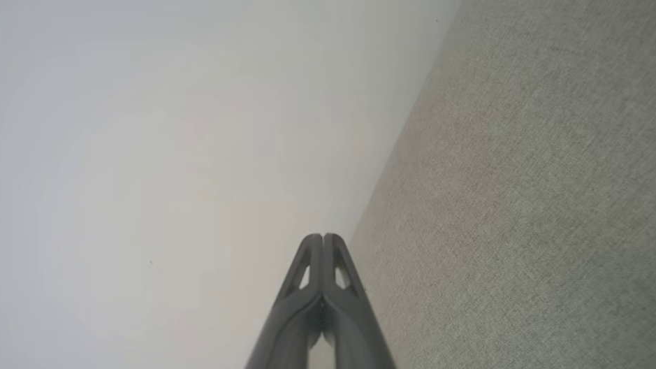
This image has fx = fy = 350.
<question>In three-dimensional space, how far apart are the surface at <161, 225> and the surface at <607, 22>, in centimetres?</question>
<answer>Around 57.7 centimetres, point to point.</answer>
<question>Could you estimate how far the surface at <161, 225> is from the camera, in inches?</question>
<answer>About 21.8 inches.</answer>
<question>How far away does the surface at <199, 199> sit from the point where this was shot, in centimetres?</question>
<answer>Maybe 54.5 centimetres.</answer>
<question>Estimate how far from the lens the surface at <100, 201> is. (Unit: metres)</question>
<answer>It's about 0.522 metres away.</answer>
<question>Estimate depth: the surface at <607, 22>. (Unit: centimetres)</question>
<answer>The depth is 16.9 centimetres.</answer>
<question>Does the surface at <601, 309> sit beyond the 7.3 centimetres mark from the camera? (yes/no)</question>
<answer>yes</answer>
